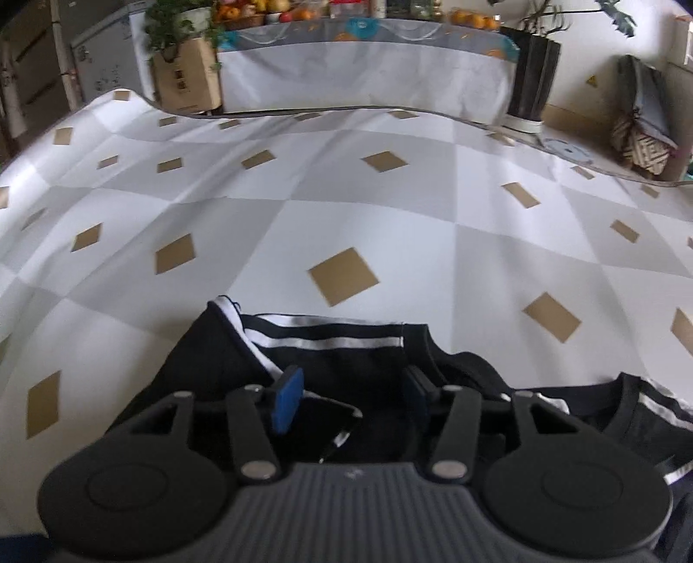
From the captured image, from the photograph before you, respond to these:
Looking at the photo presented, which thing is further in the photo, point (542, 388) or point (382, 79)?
point (382, 79)

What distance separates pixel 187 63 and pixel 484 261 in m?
1.416

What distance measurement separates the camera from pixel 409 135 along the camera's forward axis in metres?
0.407

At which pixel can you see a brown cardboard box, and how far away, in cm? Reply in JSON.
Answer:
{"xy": [186, 82], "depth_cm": 100.4}

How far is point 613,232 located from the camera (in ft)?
1.019

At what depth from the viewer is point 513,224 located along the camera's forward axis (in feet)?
0.971

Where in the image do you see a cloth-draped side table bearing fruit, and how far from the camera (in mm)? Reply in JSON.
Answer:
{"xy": [359, 78], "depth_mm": 1053}

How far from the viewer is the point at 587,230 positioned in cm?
30.9

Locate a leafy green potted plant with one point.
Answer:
(182,21)

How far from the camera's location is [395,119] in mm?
446

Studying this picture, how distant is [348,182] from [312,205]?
5.2 centimetres

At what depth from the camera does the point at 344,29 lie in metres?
0.907

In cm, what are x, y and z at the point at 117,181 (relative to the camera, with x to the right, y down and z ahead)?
(-36.5, -18.4, 37.5)

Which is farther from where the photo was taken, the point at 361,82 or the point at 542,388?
the point at 361,82

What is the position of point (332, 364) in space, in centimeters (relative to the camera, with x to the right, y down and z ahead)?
(-1.2, 3.6, 17.9)

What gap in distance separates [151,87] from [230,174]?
1301mm

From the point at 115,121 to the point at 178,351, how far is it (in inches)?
26.81

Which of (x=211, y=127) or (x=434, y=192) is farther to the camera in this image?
(x=211, y=127)

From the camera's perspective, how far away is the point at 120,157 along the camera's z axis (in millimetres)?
433

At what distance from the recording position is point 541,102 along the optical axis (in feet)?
3.274

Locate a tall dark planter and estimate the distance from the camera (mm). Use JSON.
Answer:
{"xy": [532, 82], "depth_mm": 919}
